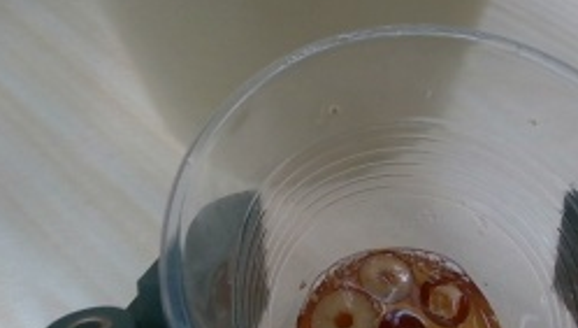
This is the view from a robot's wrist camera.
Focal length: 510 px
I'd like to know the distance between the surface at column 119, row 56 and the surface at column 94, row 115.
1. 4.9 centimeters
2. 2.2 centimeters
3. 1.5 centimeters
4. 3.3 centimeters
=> 4
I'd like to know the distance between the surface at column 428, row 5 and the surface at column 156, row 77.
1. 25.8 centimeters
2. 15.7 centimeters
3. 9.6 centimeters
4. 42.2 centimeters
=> 3
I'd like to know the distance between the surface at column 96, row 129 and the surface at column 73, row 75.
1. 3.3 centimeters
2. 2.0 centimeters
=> 1
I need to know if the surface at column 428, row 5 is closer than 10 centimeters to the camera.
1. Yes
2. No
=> 2
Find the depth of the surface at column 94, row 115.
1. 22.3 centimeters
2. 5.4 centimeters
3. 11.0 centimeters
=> 1
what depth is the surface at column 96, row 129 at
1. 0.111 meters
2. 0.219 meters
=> 2
